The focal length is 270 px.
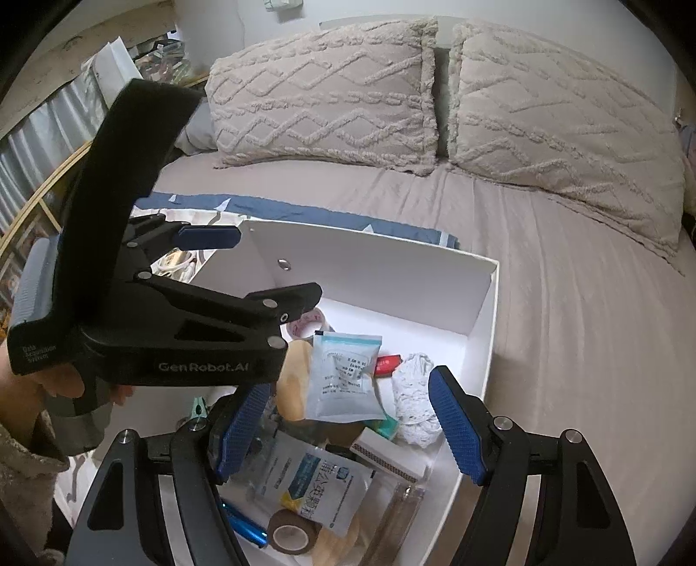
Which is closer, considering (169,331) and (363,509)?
(169,331)

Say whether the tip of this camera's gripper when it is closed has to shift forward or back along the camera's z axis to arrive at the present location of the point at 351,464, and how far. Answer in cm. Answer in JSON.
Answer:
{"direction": "forward", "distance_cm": 5.7}

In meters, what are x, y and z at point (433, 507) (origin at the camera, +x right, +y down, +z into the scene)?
(0.053, 0.131, 0.126)

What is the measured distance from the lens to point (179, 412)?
226mm

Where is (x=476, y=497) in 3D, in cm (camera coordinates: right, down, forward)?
(11.6, 18.2, 17.8)

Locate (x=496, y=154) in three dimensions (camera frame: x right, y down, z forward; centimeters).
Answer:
(29.0, -28.9, 42.1)

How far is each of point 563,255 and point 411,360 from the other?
13.18 inches

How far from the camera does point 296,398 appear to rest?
0.725 feet

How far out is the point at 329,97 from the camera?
48.3 cm

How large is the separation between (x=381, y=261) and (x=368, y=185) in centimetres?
33.1

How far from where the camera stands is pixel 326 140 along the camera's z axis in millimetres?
555

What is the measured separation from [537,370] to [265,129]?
0.754m

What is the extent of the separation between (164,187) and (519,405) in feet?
3.418

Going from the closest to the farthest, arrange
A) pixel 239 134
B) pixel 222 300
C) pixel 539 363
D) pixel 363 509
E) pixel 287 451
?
pixel 222 300
pixel 363 509
pixel 287 451
pixel 539 363
pixel 239 134

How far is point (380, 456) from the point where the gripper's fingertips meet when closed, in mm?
107

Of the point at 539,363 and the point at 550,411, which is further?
the point at 539,363

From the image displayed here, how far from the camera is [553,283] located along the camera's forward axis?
305 millimetres

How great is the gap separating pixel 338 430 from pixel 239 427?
165mm

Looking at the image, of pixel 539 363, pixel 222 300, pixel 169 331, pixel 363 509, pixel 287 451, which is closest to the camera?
pixel 169 331

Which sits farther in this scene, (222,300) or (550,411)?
(550,411)

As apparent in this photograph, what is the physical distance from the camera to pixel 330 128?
20.86 inches

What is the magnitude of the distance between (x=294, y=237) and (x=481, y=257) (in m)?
0.178

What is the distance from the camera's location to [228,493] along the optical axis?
0.568 feet

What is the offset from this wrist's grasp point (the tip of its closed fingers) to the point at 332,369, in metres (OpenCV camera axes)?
(-0.016, 0.025, 0.102)

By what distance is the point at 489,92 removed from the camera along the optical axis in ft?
1.157

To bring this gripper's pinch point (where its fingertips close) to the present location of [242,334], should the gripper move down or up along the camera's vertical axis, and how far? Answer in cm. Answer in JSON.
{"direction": "up", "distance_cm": 2.4}

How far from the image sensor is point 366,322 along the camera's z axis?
0.986ft
